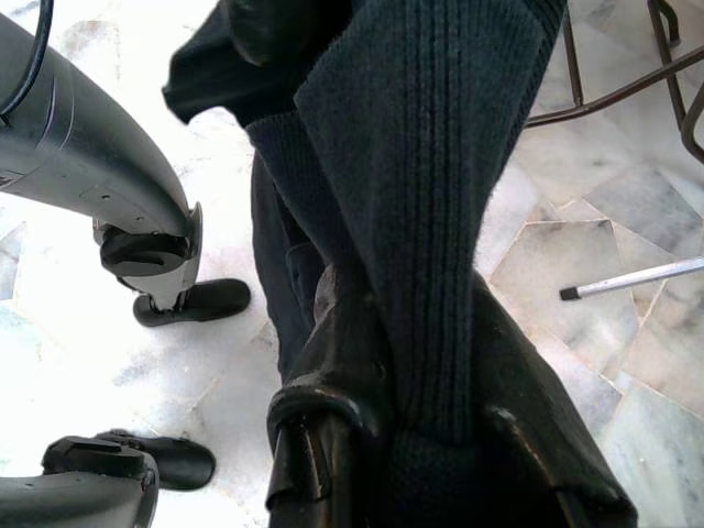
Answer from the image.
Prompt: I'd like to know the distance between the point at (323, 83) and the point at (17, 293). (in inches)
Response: Somewhere around 34.7 in.

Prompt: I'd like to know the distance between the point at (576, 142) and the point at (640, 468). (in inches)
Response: Somewhere around 27.2 in.

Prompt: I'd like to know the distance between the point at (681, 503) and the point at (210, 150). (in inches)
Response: Somewhere around 43.1 in.

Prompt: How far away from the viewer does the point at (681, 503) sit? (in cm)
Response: Estimated at 79.8 cm.

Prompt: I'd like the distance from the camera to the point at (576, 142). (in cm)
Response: Its depth is about 103.2 cm.

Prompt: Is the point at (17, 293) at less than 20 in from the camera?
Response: no

